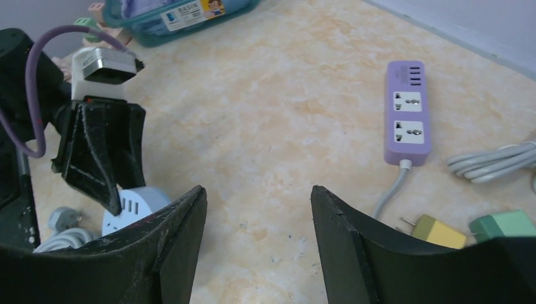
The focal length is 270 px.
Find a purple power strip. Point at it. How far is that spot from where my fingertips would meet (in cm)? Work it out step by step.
Where the fingertips would meet: pixel (260, 191), depth ~ 14.9 cm
Purple power strip: pixel (408, 139), depth ~ 33.6 cm
Forward = object depth - fingertip depth = 33.6 - 14.9 = 18.7 cm
Right of the fingertips ~ 17.7 cm
Down from the fingertips ~ -3.9 cm
Straight-line distance = sqrt(forward**2 + right**2 + down**2) = sqrt(18.7**2 + 17.7**2 + (-3.9)**2) = 26.0 cm
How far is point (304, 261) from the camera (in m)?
0.318
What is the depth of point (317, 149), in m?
0.391
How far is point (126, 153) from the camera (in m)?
0.327
